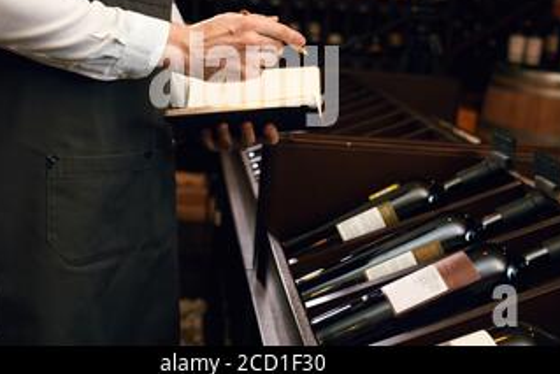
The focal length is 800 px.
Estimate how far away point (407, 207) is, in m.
1.381
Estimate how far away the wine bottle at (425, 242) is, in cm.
121.9
